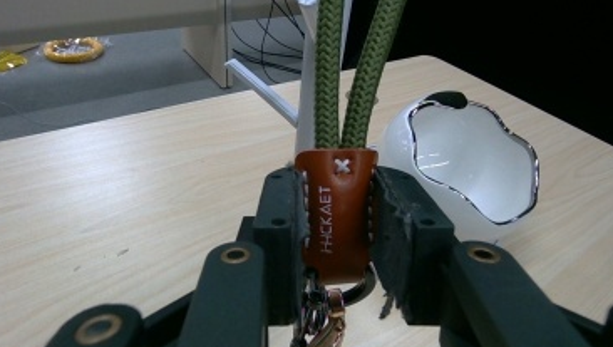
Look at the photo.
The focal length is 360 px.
Prompt: What's the depth to the spot at pixel [288, 290], in m?
Response: Estimated at 0.08 m.

Prompt: Depth estimate for the spot at pixel [203, 203], please. Answer in m.
Response: I'd say 0.34 m.

Prompt: Give me the depth of the spot at pixel [24, 232]. Answer in m.
Response: I'd estimate 0.29 m.

Prompt: Work out how far the spot at pixel [124, 36] is from the camera's viewpoint. Answer in m.
Response: Roughly 2.09 m.

Prompt: From where the camera sits, does the spot at pixel [526, 326] lie nearer than the spot at pixel [280, 339]? Return a boolean.
Response: true

